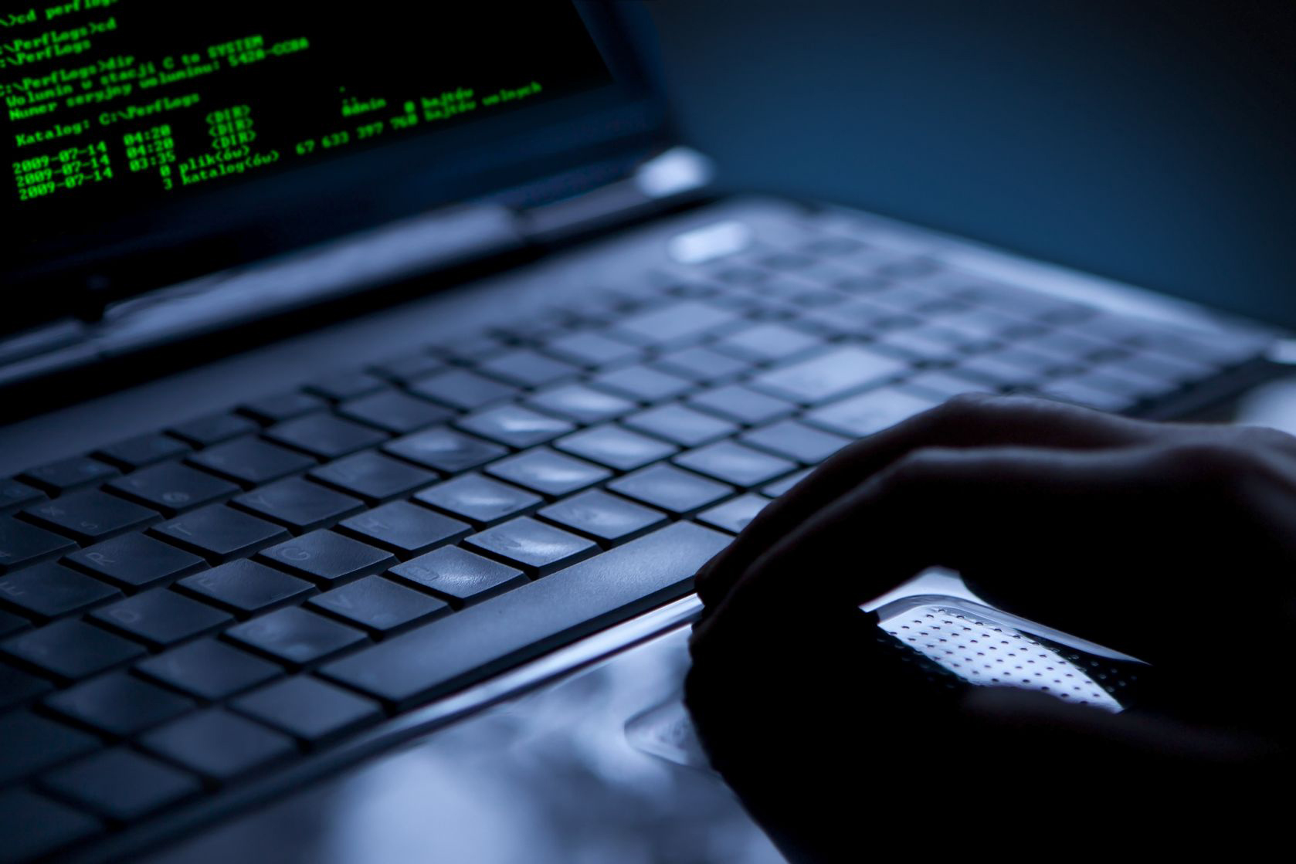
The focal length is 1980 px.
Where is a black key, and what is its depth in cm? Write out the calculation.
Location: (533, 615)
Endpoints: (350, 686), (727, 538)
Size in pixels = √((727 − 350)² + (686 − 538)²) = 405 px
Actual size ≈ 8.0 cm
Distance from the camera = focal length × actual size ÷ size in pixels = 1980 × 8.0 ÷ 405 = 39.1 cm
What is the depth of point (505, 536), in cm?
41.7
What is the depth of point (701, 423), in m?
0.474
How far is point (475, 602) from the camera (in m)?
0.396
